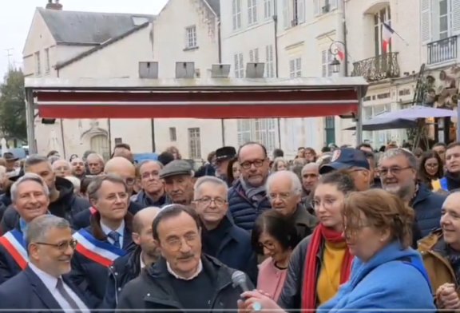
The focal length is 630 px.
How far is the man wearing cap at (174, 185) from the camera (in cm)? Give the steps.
Edge pixels: (176, 159), (176, 203)
Physical span ~ 37.1 cm
Span in the image = 203 - 159 = 44 px
Depth = focal length * physical span / span in the image = 630 * 37.1 / 44 = 531.2 cm
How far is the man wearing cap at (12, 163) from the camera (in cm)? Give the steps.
Edge pixels: (9, 151), (9, 172)
Physical span ~ 37.2 cm
Span in the image = 172 - 151 = 21 px
Depth = focal length * physical span / span in the image = 630 * 37.2 / 21 = 1116.0 cm
